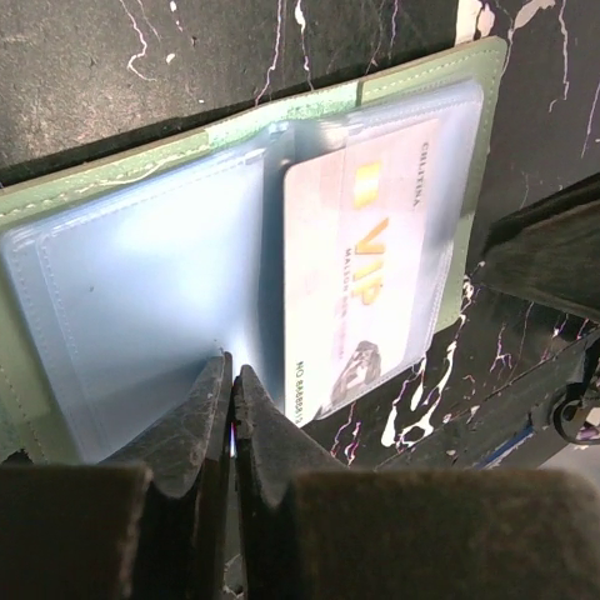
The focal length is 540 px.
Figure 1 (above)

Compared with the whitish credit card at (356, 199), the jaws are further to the left in the image.
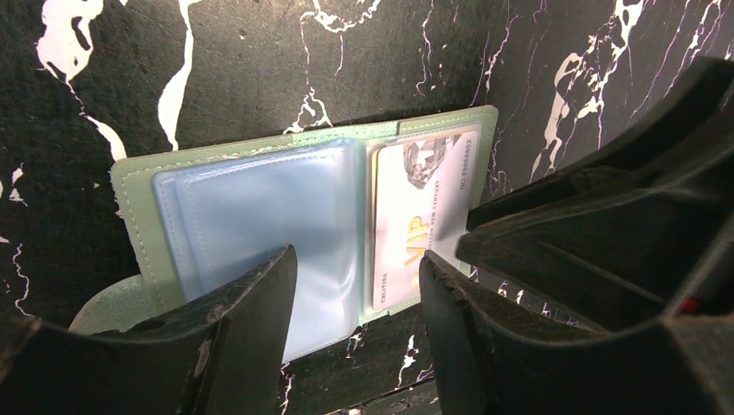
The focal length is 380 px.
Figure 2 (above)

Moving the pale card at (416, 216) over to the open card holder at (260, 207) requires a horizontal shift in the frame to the left.
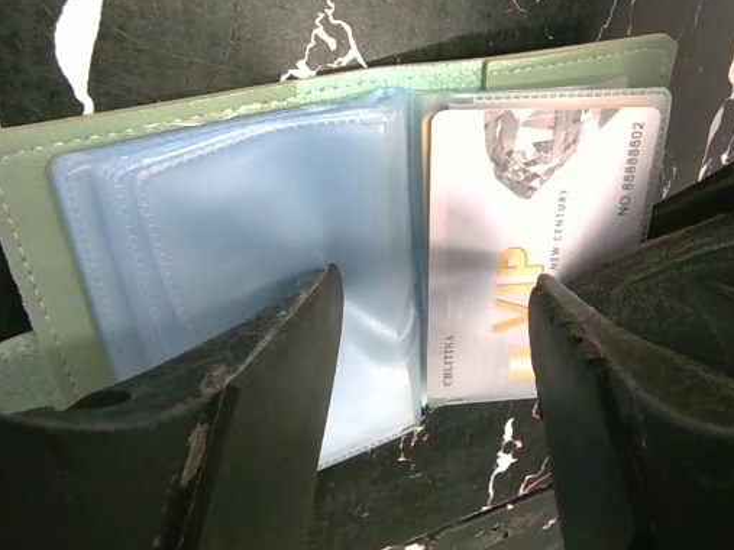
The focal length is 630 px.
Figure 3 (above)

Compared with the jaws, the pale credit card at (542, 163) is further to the right in the image.
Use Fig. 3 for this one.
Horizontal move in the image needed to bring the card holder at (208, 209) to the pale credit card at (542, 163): right.
